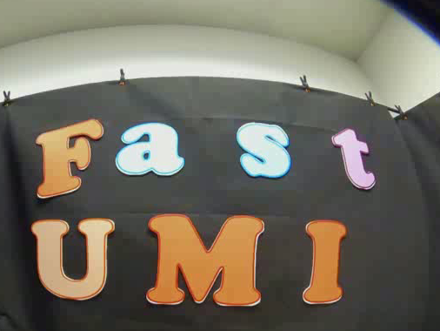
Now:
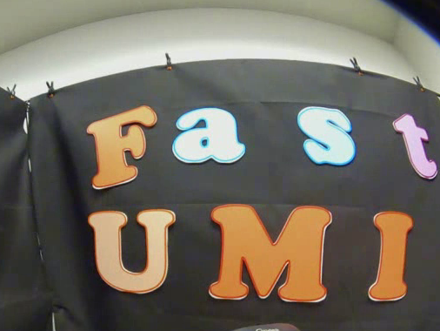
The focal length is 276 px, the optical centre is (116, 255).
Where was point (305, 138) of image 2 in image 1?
[243, 152]
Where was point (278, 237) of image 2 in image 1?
[212, 245]
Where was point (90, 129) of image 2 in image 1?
[39, 140]
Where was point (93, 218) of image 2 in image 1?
[36, 226]
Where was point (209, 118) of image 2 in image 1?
[152, 132]
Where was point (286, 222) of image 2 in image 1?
[220, 230]
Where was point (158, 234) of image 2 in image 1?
[98, 242]
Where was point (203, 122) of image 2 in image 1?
[146, 136]
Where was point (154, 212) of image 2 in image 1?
[94, 221]
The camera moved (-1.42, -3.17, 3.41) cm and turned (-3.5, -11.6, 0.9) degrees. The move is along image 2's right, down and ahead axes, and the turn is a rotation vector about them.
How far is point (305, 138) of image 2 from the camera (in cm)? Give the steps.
Same point in image 1: (243, 152)
Lens distortion: too large to triangulate
Depth ≈ 63.8 cm
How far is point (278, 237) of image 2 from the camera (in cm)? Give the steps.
Same point in image 1: (212, 245)
Lens distortion: too large to triangulate
Depth ≈ 70.8 cm
